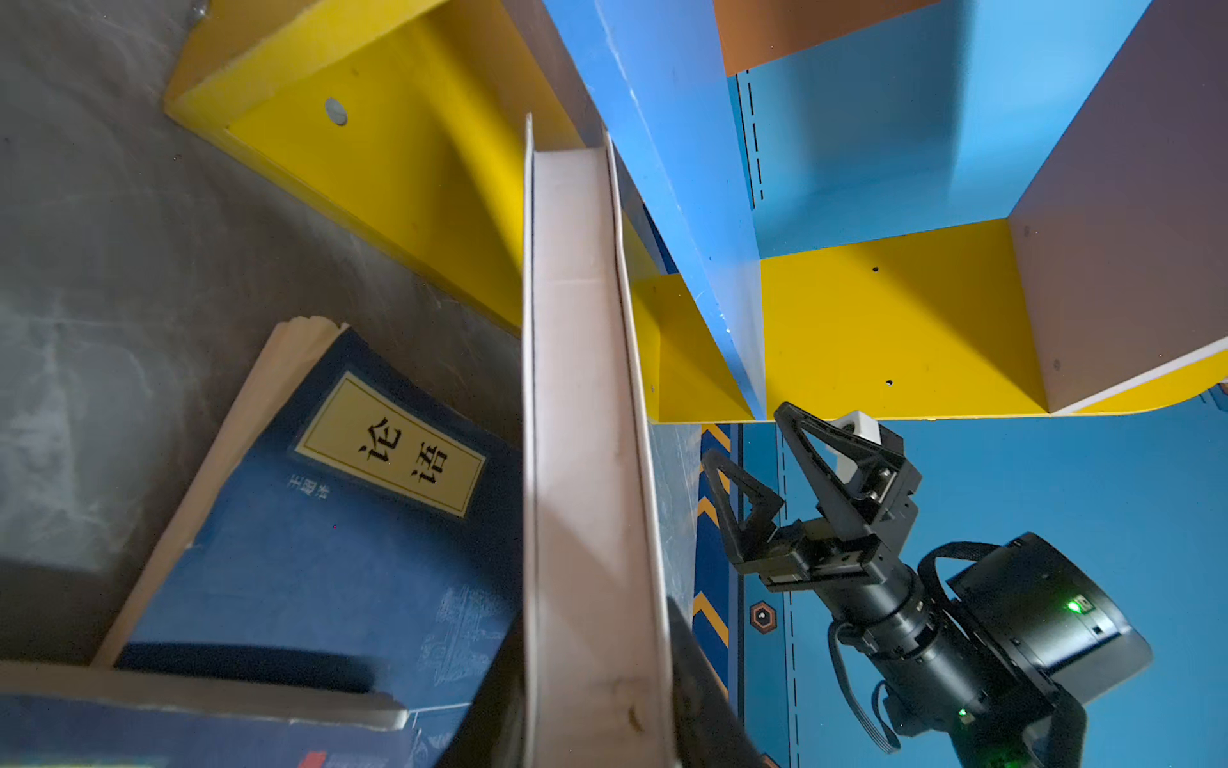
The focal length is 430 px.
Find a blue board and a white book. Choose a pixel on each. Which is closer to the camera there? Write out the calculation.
Blue board: at (654, 129), depth ≈ 13.5 cm
White book: at (582, 417), depth ≈ 8.9 cm
Depths: 8.9 < 13.5
Closer: white book
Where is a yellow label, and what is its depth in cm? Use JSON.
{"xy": [364, 436], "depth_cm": 17.0}
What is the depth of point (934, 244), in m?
0.481
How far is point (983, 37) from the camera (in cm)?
40.3
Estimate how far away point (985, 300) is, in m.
0.448
